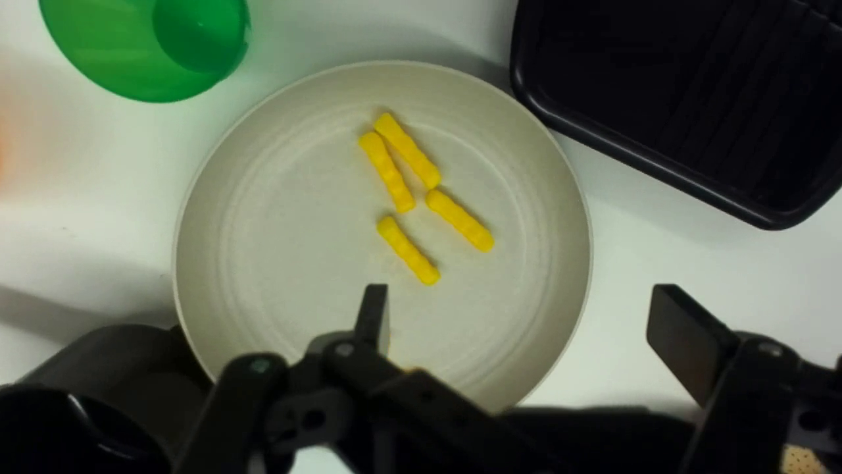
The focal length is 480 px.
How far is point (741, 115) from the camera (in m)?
0.318
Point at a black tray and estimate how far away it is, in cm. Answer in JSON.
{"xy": [691, 84], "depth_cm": 30.6}
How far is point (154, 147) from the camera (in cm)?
27.8
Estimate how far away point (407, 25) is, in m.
0.276
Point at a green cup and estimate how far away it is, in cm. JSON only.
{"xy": [156, 48], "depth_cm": 24.9}
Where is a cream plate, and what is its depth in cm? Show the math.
Location: (281, 251)
Edge pixels: (186, 204), (590, 253)
Size in the image = sqrt((590 - 186)**2 + (253 - 204)**2) = 407 px
Actual size ~ 23.5 cm
Depth = focal length * actual size / size in the image = 480 * 23.5 / 407 = 27.7 cm
